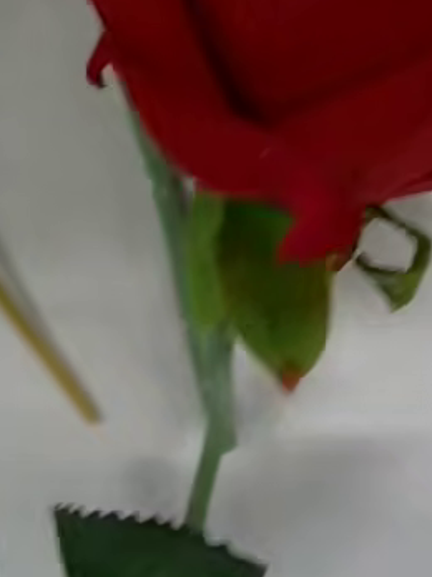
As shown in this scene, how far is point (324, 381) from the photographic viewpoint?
0.479 ft

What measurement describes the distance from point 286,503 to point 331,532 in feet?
0.046

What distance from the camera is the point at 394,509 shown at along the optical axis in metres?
0.158

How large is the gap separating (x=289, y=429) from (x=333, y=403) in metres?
0.012

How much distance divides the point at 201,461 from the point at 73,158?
0.076 meters

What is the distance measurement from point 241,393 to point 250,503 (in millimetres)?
31

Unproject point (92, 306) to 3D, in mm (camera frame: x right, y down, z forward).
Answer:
(-27, 4, 145)

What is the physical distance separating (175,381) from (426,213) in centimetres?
6.6

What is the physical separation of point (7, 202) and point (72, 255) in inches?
0.67

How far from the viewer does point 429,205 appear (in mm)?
126

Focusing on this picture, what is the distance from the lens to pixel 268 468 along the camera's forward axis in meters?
0.157

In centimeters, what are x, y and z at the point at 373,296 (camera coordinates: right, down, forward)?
(3.3, 0.2, 13.6)

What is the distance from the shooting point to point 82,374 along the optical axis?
0.152 m

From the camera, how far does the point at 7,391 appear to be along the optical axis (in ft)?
0.514

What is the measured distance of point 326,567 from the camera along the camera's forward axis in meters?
0.168

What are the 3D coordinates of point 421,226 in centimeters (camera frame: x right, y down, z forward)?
(4.1, -1.2, 12.9)

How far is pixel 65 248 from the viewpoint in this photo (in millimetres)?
140

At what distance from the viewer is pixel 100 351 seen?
0.490 feet
